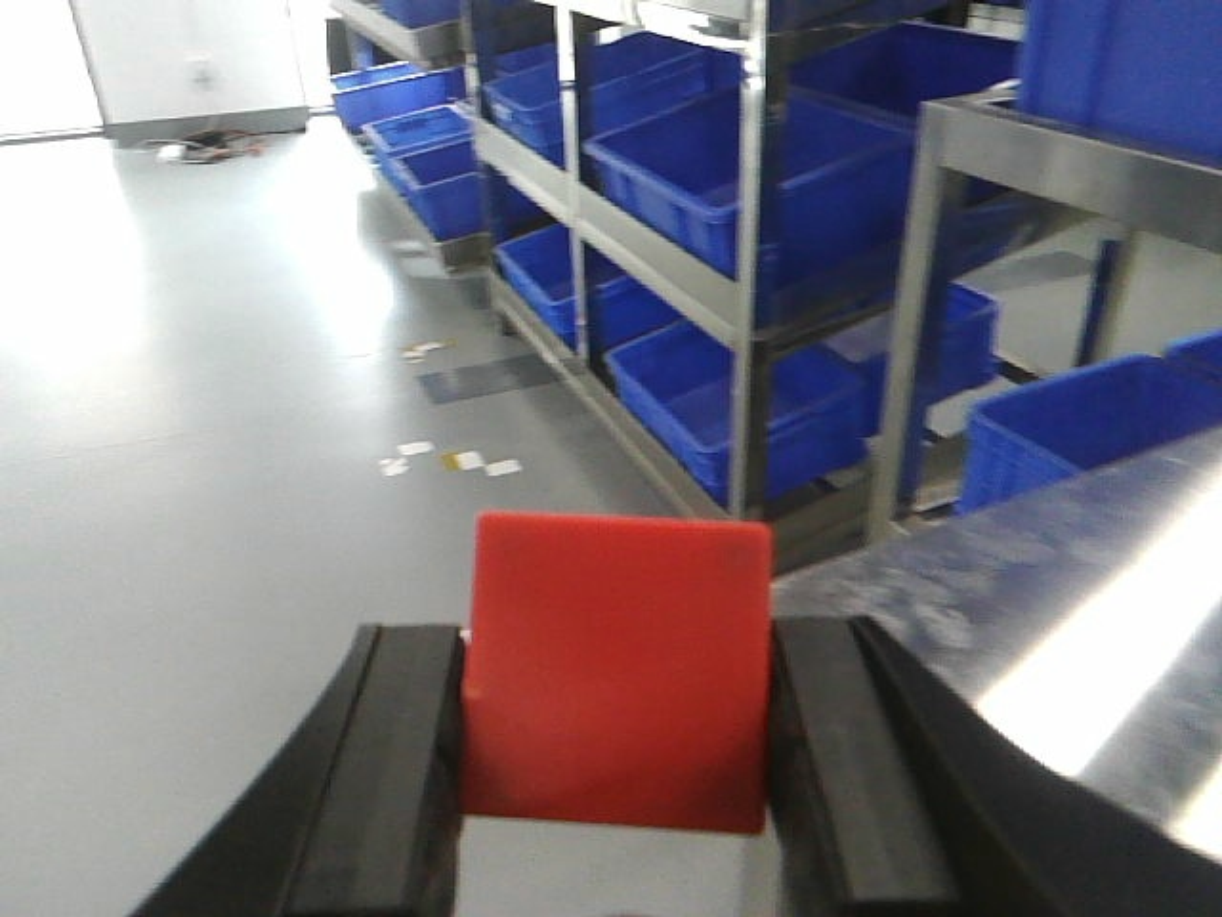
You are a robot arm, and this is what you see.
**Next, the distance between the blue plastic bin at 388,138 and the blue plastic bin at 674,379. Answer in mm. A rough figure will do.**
1802 mm.

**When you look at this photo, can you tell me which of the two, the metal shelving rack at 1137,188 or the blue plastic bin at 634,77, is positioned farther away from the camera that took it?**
The blue plastic bin.

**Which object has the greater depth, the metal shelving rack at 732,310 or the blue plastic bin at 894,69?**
The blue plastic bin.

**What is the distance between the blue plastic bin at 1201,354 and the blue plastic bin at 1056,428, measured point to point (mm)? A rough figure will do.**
247 mm.

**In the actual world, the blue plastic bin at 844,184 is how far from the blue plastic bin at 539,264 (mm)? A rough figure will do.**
1142 mm.

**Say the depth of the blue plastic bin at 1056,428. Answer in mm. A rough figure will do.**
1161 mm.

